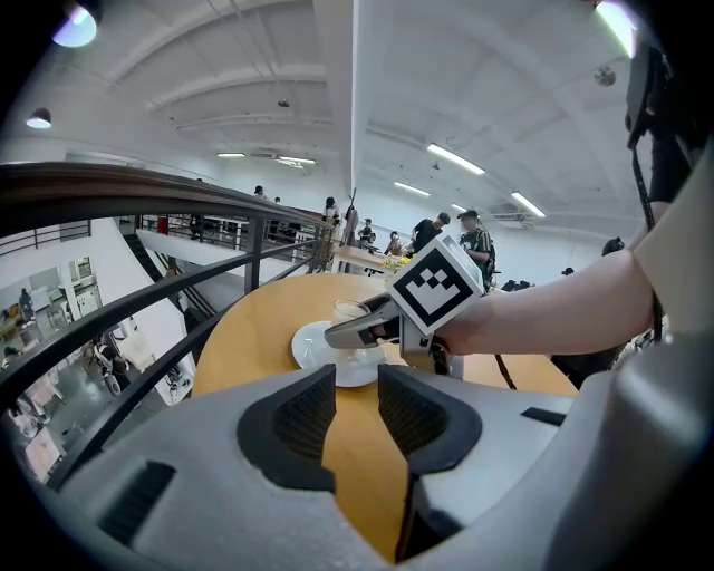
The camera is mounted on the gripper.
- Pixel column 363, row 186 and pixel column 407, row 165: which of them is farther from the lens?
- Pixel column 363, row 186.
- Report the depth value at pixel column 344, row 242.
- About 2.78 meters.
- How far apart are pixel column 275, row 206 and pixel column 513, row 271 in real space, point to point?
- About 6.56 meters.
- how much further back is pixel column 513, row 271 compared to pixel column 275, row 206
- About 3.67 meters.
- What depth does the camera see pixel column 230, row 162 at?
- About 4.30 meters.
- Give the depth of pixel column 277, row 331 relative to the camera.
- About 0.27 meters.
